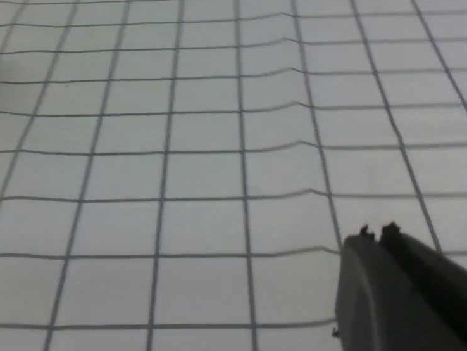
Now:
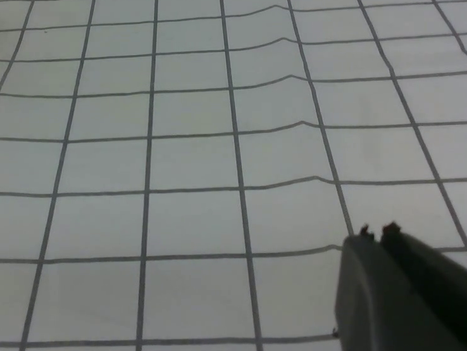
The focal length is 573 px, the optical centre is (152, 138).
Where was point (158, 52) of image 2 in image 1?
[174, 110]
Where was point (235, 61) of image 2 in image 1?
[248, 124]
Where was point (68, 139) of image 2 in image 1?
[83, 199]
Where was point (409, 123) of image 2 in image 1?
[418, 199]
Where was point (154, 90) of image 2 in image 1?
[169, 150]
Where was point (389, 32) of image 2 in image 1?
[400, 99]
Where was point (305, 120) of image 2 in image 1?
[316, 190]
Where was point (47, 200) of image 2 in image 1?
[60, 261]
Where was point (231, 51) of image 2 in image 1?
[245, 112]
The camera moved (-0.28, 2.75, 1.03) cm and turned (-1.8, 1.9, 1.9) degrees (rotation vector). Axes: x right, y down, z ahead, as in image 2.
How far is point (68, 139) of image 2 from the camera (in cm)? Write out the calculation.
Same point in image 1: (83, 199)
Lens distortion: small
Corrected for the turn = (83, 199) rotated by (1.8, -1.9, -1.9) degrees = (66, 184)
Disparity in y = 184 - 139 = 45 px
Pixels from centre = 184 - 138 = 46 px
Depth = (focal length × move down - pixels from centre × move ahead) / disparity = (573 × 2.75 - 46 × 1.03) / 45 = (1575.75 - 47.38) / 45 = 1528.37 / 45 = 34.0 cm
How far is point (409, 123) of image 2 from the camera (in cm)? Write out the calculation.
Same point in image 1: (418, 199)
Lens distortion: small
Corrected for the turn = (418, 199) rotated by (1.8, -1.9, -1.9) degrees = (396, 172)
Disparity in y = 172 - 123 = 49 px
Pixels from centre = 172 - 138 = 34 px
Depth = (focal length × move down - pixels from centre × move ahead) / disparity = (573 × 2.75 - 34 × 1.03) / 49 = (1575.75 - 35.02) / 49 = 1540.73 / 49 = 31.4 cm
